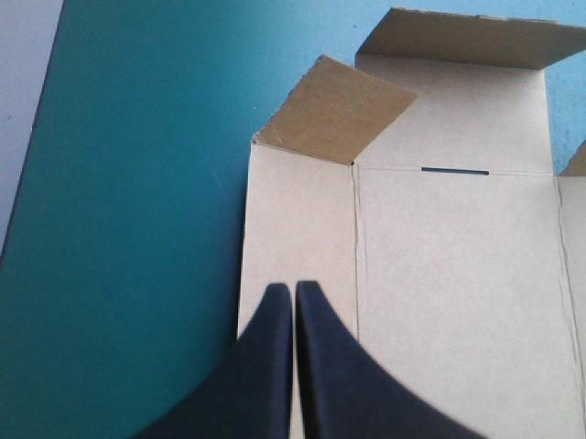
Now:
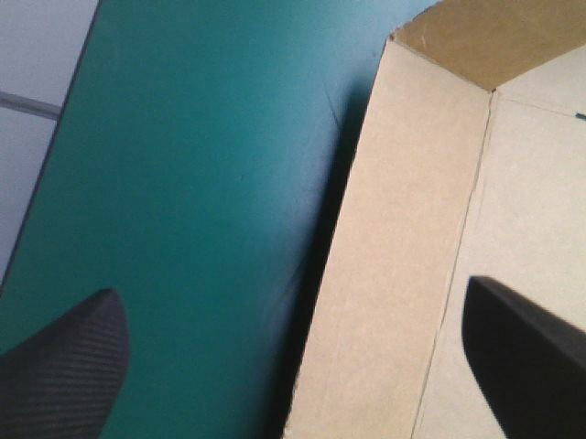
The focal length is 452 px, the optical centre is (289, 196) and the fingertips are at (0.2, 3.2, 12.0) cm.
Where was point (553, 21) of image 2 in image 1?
[364, 107]
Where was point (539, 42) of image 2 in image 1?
[364, 123]
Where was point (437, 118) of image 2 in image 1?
[309, 193]
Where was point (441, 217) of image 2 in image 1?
[334, 271]
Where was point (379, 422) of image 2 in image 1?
out of view
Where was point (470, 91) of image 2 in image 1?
[331, 168]
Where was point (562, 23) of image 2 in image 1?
[371, 107]
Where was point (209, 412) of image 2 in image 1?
out of view
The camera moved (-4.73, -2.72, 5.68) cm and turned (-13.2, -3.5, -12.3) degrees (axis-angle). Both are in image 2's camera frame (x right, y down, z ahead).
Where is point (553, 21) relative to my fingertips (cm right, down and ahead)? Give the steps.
In image 1: (364, 107)
Lens distortion: small
Corrected for the turn = (364, 107) rotated by (13.2, 3.5, 12.3) degrees = (430, 14)
Parallax in x = 430 − 553 = -123 px
Pixels from centre = 430 − 289 = 141 px
Depth = (focal length × move right − pixels from centre × move ahead) ÷ parallax = (452 × (-4.73) − 141 × 5.68) ÷ (-123) = (-2137.96 − 800.88) ÷ (-123) = -2938.84 ÷ (-123) = 23.9 cm
Right of the camera ≈ 13.8 cm
Down from the camera ≈ -9.2 cm
From the fingertips = (right, down, depth) − fingertips = (13.8, -9.2, 23.9) − (0.2, 3.2, 12.0) = (13.6, -12.4, 11.9) cm
Between the fingers? no
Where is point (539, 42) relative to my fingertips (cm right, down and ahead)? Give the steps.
In image 1: (364, 123)
Lens distortion: small
Corrected for the turn = (364, 123) rotated by (13.2, 3.5, 12.3) degrees = (425, 32)
Parallax in x = 425 − 539 = -114 px
Pixels from centre = 425 − 289 = 136 px
Depth = (focal length × move right − pixels from centre × move ahead) ÷ parallax = (452 × (-4.73) − 136 × 5.68) ÷ (-114) = (-2137.96 − 772.48) ÷ (-114) = -2910.44 ÷ (-114) = 25.5 cm
Right of the camera ≈ 13.9 cm
Down from the camera ≈ -8.6 cm
From the fingertips = (right, down, depth) − fingertips = (13.9, -8.6, 25.5) − (0.2, 3.2, 12.0) = (13.7, -11.8, 13.5) cm
Between the fingers? no
